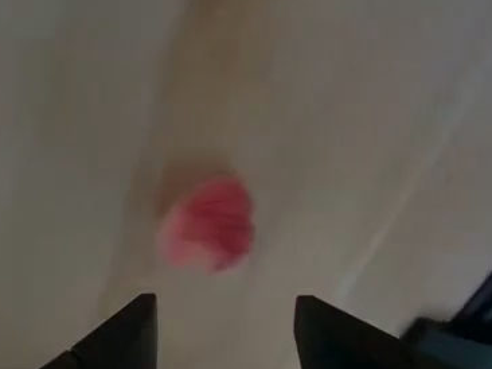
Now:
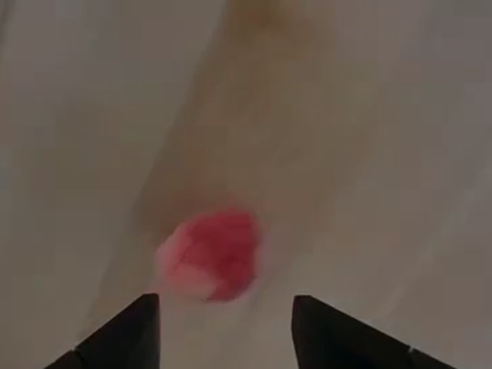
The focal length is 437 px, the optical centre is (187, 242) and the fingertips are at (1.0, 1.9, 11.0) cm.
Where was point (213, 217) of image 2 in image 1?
[206, 190]
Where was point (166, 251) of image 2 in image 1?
[166, 230]
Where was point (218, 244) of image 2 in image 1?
[214, 218]
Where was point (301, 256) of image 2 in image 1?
[292, 215]
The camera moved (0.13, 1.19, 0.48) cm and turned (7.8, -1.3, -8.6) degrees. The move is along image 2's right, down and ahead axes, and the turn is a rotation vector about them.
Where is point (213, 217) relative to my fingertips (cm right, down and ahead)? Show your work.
Match in image 1: (206, 190)
Lens distortion: small
With the camera's turn undone = (206, 190) rotated by (-7.8, 1.3, 8.6) degrees = (219, 254)
Disparity in y = 254 - 217 = 37 px
Pixels from centre = 254 - 242 = 12 px
Depth = (focal length · move down - pixels from centre · move ahead) / disparity = (437 · 1.19 - 12 · 0.48) / 37 = (520.03 - 5.76) / 37 = 514.27 / 37 = 13.9 cm
Right of the camera = (x - centre x) · depth / focal length = (213 - 187) · 13.9 / 437 = 0.8 cm
Down from the camera = (y - centre y) · depth / focal length = (217 - 242) · 13.9 / 437 = -0.8 cm
From the fingertips = (right, down, depth) - fingertips = (0.8, -0.8, 13.9) - (1.0, 1.9, 11.0) = (-0.2, -2.7, 2.9) cm
Between the fingers? no
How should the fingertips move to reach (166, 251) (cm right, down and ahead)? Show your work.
Match in image 1: (166, 230)
Lens distortion: small
With the camera's turn undone = (166, 230) rotated by (-7.8, 1.3, 8.6) degrees = (173, 287)
Disparity in y = 287 - 251 = 36 px
Pixels from centre = 287 - 242 = 45 px
Depth = (focal length · move down - pixels from centre · move ahead) / disparity = (437 · 1.19 - 45 · 0.48) / 36 = (520.03 - 21.6) / 36 = 498.43 / 36 = 13.8 cm
Right of the camera = (x - centre x) · depth / focal length = (166 - 187) · 13.8 / 437 = -0.7 cm
Down from the camera = (y - centre y) · depth / focal length = (251 - 242) · 13.8 / 437 = 0.3 cm
From the fingertips = (right, down, depth) - fingertips = (-0.7, 0.3, 13.8) - (1.0, 1.9, 11.0) = (-1.7, -1.6, 2.8) cm
Between the fingers? no
